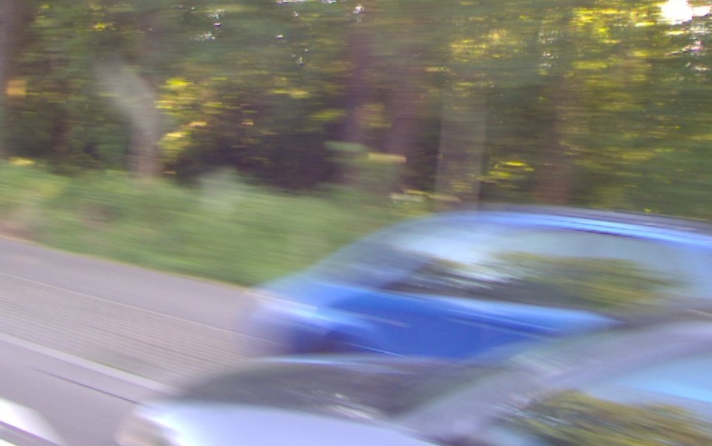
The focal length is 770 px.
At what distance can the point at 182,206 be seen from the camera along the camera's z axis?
12917 mm

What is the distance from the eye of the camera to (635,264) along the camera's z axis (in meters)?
4.66

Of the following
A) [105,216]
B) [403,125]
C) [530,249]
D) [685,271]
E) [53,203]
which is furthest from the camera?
[403,125]

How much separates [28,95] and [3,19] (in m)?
1.77

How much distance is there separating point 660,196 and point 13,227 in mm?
10929

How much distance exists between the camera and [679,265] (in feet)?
15.2

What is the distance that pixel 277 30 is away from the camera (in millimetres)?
14149

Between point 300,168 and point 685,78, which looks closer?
point 685,78

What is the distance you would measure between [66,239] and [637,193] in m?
9.57

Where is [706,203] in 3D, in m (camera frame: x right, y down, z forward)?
(5.32, -0.30, 12.13)

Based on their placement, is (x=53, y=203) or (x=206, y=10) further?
(x=53, y=203)

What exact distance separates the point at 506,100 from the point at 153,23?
6.96 metres

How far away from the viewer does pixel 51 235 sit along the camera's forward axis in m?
13.0

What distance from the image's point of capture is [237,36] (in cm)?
1586

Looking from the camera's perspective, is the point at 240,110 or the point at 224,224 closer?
the point at 224,224

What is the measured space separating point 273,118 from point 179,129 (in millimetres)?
5655

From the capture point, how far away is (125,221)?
14382 millimetres

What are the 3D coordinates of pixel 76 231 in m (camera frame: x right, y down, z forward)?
(-4.93, 0.13, 13.34)

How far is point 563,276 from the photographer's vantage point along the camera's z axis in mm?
4900

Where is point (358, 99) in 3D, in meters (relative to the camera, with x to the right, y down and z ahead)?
(0.03, -2.64, 17.09)

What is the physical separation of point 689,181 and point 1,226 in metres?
11.8

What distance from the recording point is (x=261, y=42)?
1349 centimetres

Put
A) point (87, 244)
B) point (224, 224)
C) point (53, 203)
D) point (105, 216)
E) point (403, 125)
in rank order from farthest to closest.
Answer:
point (403, 125) → point (53, 203) → point (105, 216) → point (87, 244) → point (224, 224)
